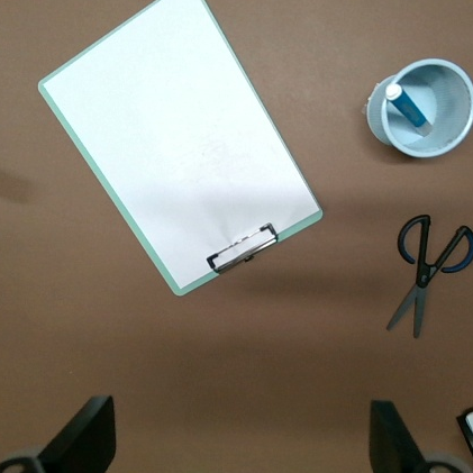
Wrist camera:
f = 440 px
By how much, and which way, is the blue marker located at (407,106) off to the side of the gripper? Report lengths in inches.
Centering the tool tip on the blue marker located at (407,106) calls for a sideways translation of 6in right.
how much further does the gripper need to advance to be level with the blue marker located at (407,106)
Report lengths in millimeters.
The along-axis distance from the fingertips to the blue marker located at (407,106) works out to 293mm.
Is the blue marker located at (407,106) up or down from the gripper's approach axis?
To aim directly at the blue marker located at (407,106), the end effector must shift, in its own frame, up.
